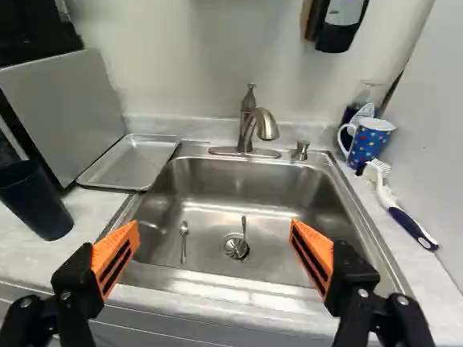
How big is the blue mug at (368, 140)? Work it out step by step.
Physical size ≈ 10.0 cm
Edge pixels: (359, 123), (376, 155)
Size in pixels = √((376 - 359)² + (155 - 123)²) = 36 px
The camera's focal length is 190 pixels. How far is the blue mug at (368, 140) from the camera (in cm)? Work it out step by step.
Depth = focal length · physical size / size in pixels = 190 · 10.0 / 36 = 52.8 cm
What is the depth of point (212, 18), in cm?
52.4
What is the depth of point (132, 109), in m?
0.724
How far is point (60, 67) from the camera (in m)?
0.436
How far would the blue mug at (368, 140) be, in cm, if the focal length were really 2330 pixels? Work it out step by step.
Depth = focal length · physical size / size in pixels = 2330 · 10.0 / 36 = 647.2 cm
